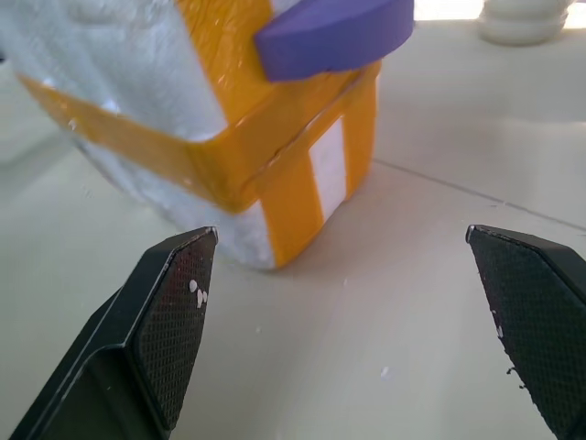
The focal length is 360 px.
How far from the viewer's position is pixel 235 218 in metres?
0.211

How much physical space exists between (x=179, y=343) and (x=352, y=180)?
9.74 inches

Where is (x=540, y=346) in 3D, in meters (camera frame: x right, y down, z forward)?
(0.050, 0.025, 0.071)

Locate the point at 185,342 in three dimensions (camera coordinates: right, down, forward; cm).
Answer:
(-2.2, 2.6, 7.6)

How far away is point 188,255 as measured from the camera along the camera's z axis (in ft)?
0.262

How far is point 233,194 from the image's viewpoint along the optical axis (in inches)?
7.60

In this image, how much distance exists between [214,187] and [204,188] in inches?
0.49

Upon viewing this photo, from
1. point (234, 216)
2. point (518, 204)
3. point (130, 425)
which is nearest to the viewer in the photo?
point (130, 425)

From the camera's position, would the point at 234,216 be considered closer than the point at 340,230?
Yes

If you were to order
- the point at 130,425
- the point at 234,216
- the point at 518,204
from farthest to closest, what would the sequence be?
1. the point at 518,204
2. the point at 234,216
3. the point at 130,425

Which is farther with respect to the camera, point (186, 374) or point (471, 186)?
point (471, 186)

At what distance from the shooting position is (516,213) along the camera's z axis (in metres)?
0.273

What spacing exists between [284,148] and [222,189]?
43mm

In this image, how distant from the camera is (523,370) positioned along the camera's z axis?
7.7 centimetres

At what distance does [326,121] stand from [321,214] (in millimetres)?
77

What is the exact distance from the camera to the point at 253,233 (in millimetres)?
228

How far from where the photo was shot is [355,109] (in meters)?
0.257

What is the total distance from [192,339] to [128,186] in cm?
28.4

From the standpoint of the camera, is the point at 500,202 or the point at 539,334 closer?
the point at 539,334

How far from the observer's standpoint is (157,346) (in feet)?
0.209

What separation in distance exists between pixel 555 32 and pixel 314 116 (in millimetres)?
412

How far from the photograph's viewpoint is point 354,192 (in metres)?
0.320

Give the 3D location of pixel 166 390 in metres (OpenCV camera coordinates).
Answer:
(-0.022, 0.031, 0.066)
